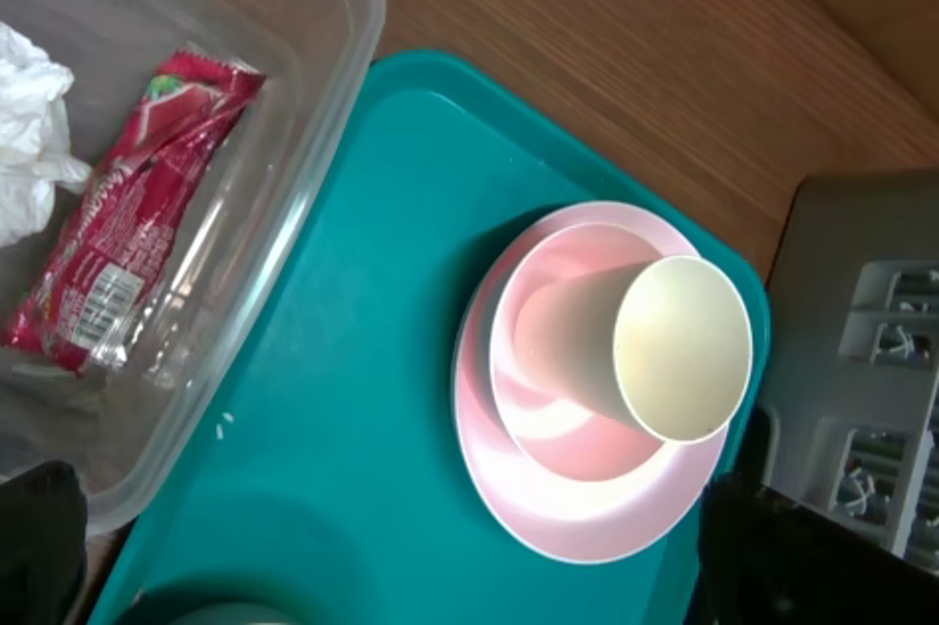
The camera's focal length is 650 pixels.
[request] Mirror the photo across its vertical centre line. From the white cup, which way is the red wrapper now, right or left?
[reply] right
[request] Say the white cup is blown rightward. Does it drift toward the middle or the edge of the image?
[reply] the edge
